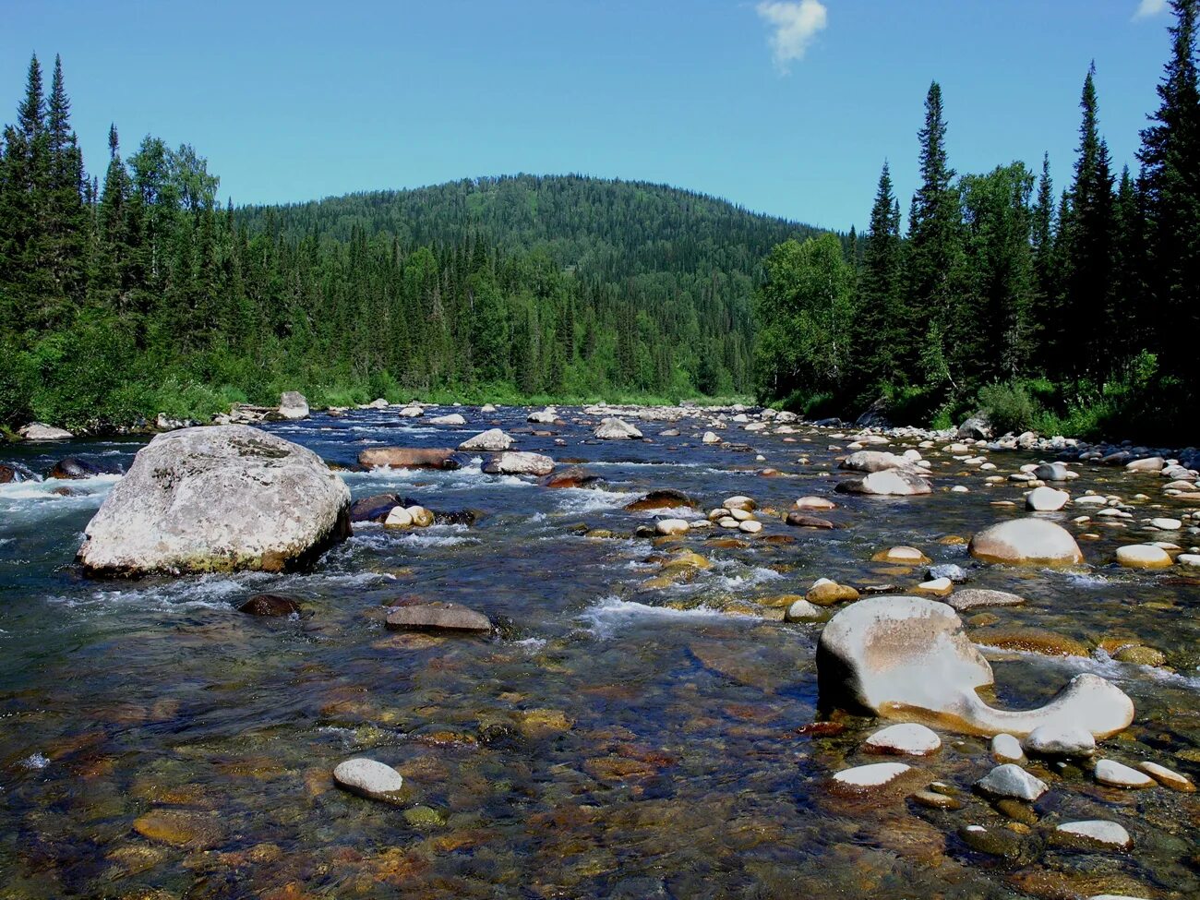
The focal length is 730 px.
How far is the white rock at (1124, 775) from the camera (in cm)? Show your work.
Edges: (1093, 768), (1156, 785)
Real span ≈ 39.9 cm
Apparent span = √((1156 - 1093)² + (785 - 768)²) = 65 px
Depth = focal length · real span / apparent span = 730 · 39.9 / 65 = 448.1 cm
